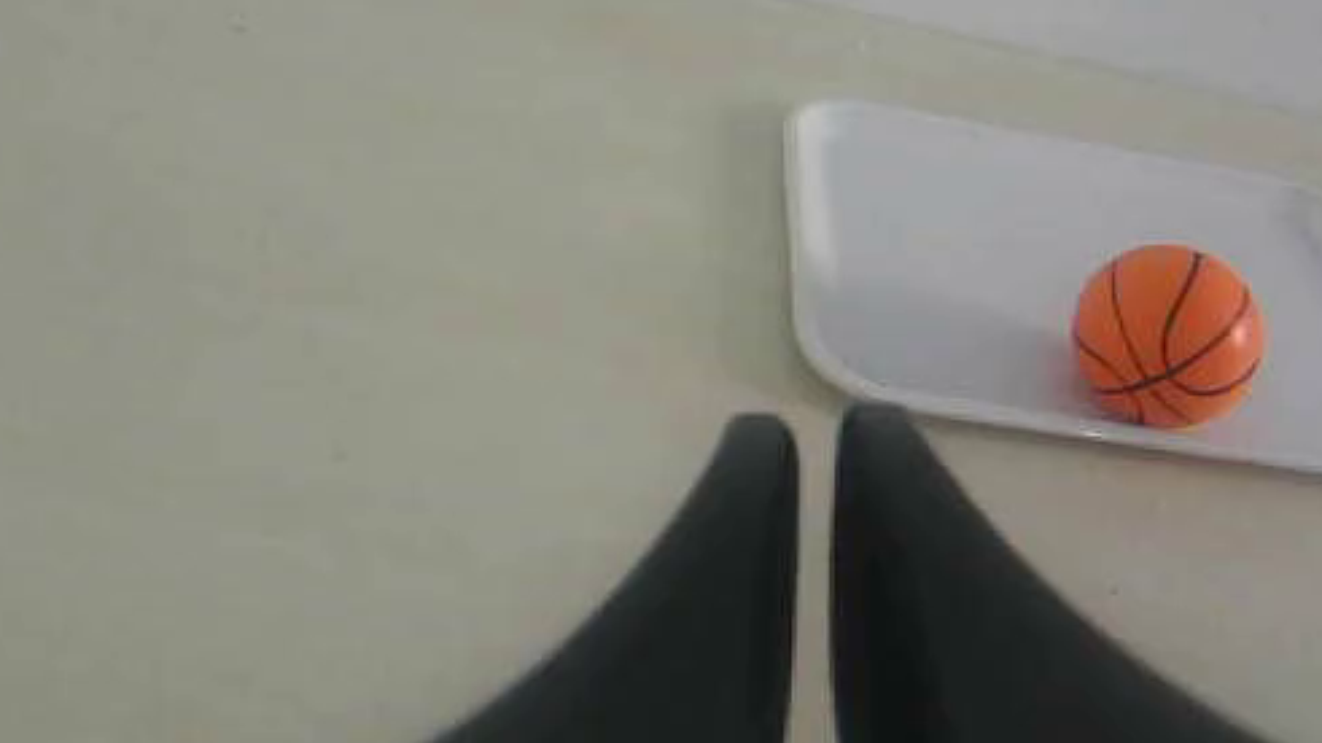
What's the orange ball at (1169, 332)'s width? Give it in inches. 2.3 inches.
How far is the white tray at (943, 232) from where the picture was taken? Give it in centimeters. 51.6 centimeters.
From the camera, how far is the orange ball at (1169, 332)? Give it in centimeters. 41.1 centimeters.
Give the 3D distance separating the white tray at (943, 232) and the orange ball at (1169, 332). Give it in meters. 0.124 meters.
